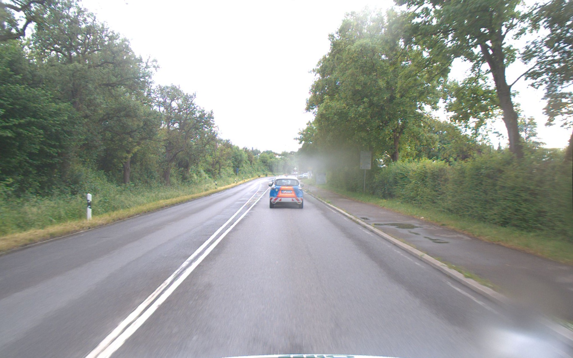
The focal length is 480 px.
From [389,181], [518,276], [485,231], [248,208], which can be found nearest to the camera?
[518,276]

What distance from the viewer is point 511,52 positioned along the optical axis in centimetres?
1468

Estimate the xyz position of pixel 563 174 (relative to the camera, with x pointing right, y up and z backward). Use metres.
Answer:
(6.34, 0.03, -11.23)

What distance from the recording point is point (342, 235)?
485 inches

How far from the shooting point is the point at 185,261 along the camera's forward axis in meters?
8.34

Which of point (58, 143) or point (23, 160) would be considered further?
point (58, 143)

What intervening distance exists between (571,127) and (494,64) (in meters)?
3.03

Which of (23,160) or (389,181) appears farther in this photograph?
(389,181)

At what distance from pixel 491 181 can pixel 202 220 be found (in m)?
9.43

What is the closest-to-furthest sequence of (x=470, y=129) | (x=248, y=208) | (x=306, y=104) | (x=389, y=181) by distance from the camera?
(x=470, y=129)
(x=248, y=208)
(x=389, y=181)
(x=306, y=104)

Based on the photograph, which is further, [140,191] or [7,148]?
[140,191]

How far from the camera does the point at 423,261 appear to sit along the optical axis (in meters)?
8.59

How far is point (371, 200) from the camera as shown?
26.5 meters

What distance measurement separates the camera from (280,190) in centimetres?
2326

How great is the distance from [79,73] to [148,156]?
16.5 meters

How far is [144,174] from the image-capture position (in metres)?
39.0

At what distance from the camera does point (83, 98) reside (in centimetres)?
2478

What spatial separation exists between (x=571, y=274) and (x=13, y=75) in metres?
20.3

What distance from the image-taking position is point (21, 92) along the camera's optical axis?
17.7m

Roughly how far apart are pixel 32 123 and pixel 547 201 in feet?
60.5

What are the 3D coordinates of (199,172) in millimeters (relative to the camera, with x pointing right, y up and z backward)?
(-12522, 410, -65784)

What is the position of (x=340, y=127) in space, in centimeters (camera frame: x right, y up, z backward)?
(332, 315, -3265)

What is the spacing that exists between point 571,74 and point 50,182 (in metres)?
20.7
